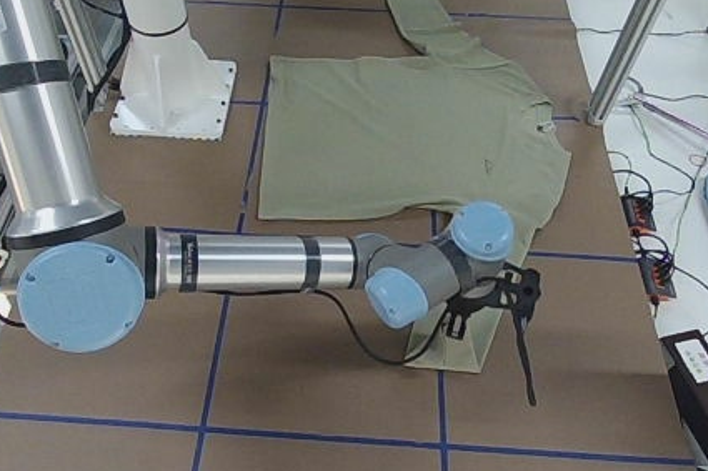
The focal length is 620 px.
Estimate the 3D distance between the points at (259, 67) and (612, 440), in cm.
115.0
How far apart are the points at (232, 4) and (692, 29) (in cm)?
135.6
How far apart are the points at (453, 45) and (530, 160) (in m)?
0.43
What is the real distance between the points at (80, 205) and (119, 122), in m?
0.88
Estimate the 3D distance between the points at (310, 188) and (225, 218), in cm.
19.2
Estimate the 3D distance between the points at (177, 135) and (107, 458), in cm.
73.1
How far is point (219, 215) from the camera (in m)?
1.28
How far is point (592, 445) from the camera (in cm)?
100.5
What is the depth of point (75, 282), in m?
0.59
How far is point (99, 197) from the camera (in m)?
0.62
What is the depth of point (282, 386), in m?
1.06
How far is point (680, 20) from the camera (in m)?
1.86
